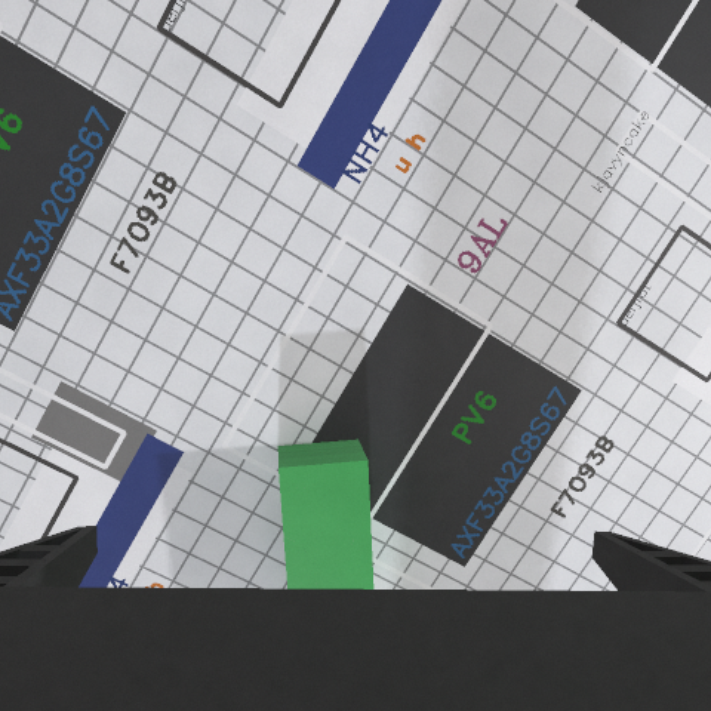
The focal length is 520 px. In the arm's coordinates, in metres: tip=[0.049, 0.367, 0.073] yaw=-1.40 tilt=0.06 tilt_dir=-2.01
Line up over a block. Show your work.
Block: at (326, 516)
Where the gripper would land: (310, 398)
Gap right in the image: about 0.006 m
Gap up in the image: about -0.037 m
Image right, in the arm's axes = (cos(yaw), sin(yaw)) = (cos(-1.40), sin(-1.40)) = (0.170, -0.985)
Image up, in the arm's axes = (-sin(yaw), cos(yaw)) = (0.985, 0.170)
Move = gap right * image right + gap up * image up = 0.006 * (0.170, -0.985) + (-0.037) * (0.985, 0.170) = (-0.035, -0.012) m
Goal = tip + move = (0.049, 0.367) + (-0.035, -0.012) = (0.014, 0.355) m
Distance to move = sqrt((-0.035)^2 + (-0.012)^2) = 0.037 m
Already lined up (within 0.02 m)? 0.037 >= 0.02, so no
